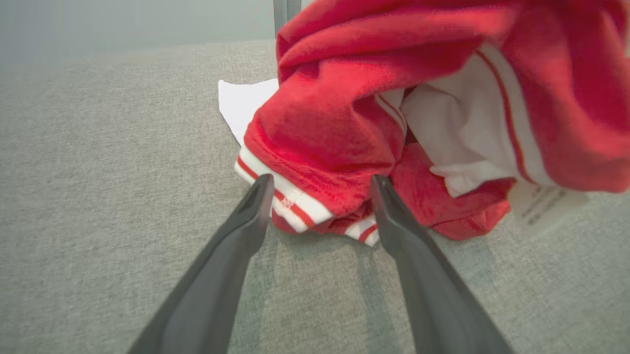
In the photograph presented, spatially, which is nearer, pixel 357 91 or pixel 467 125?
pixel 357 91

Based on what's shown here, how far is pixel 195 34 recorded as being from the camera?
540mm

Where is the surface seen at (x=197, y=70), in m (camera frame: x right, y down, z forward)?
(-0.112, -0.094, 0.228)

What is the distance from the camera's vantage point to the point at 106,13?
459mm

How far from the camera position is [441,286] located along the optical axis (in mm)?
58

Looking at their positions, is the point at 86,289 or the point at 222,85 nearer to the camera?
the point at 86,289

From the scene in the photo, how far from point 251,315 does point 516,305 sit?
129 mm

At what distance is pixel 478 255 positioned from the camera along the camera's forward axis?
0.128 m

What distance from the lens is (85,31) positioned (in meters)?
0.466

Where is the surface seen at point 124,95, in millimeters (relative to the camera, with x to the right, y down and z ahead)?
(-156, -60, 193)

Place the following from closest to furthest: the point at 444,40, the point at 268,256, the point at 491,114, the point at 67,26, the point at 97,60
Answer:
1. the point at 444,40
2. the point at 491,114
3. the point at 268,256
4. the point at 97,60
5. the point at 67,26

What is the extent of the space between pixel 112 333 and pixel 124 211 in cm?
5.8

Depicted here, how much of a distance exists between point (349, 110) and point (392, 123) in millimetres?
35

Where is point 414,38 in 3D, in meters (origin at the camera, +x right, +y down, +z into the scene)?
(0.029, -0.038, 0.069)

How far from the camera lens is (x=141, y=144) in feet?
0.516

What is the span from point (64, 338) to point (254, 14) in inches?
24.82

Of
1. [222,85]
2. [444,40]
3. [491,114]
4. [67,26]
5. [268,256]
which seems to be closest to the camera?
[444,40]

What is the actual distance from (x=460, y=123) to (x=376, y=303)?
0.092 meters

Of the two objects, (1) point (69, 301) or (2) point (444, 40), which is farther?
(1) point (69, 301)

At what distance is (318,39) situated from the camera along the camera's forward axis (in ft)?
0.290

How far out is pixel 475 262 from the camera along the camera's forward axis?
0.126m

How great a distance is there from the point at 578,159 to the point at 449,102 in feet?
0.196

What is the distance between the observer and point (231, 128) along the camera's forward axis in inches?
6.69
